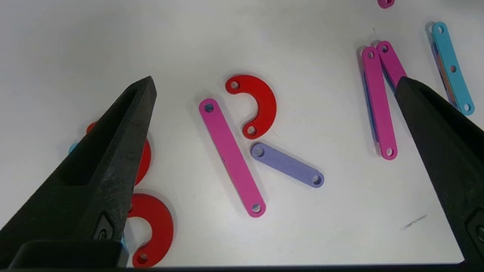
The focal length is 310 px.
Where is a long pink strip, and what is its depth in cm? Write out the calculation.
Location: (377, 95)
Endpoints: (368, 47), (389, 159)
Size in the image = √((389 - 368)² + (159 - 47)²) = 114 px
Real size ≈ 13.0 cm
Distance = focal length · real size / size in the image = 310 · 13.0 / 114 = 35.4 cm
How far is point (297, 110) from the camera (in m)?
0.340
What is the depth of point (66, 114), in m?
0.292
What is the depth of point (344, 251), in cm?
34.3
